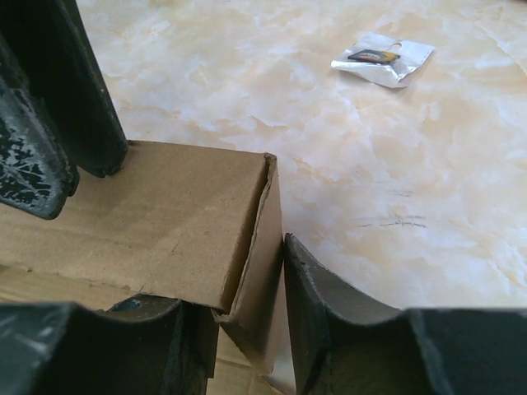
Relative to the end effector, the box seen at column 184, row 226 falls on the left.
